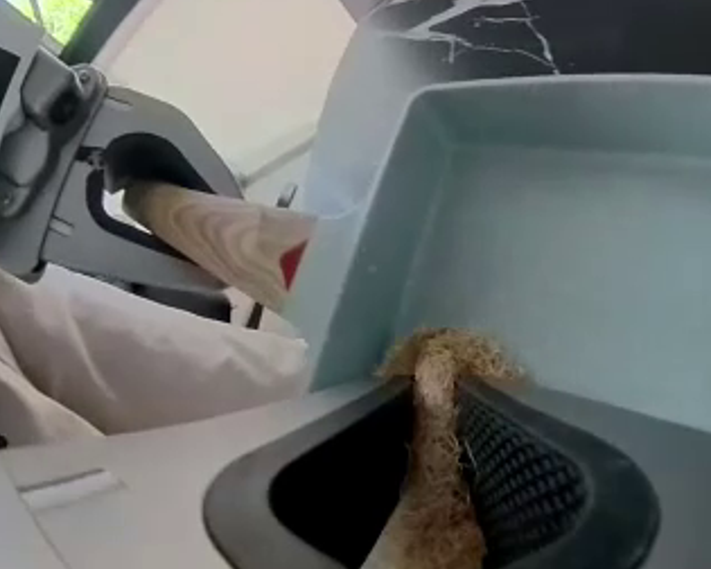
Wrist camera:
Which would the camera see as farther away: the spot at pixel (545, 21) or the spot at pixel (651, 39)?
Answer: When the spot at pixel (545, 21) and the spot at pixel (651, 39) are compared by camera distance, the farther is the spot at pixel (545, 21).
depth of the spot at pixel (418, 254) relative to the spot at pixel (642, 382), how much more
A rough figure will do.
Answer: The spot at pixel (418, 254) is farther from the camera than the spot at pixel (642, 382) by 5 centimeters.
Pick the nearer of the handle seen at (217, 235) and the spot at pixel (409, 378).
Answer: Between the handle seen at (217, 235) and the spot at pixel (409, 378), the lens is nearest to the spot at pixel (409, 378).
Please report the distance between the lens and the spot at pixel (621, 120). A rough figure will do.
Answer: The spot at pixel (621, 120) has a depth from the camera of 8 centimeters.
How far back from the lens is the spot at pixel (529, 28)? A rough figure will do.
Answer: The spot at pixel (529, 28) appears at a camera distance of 13 centimeters.
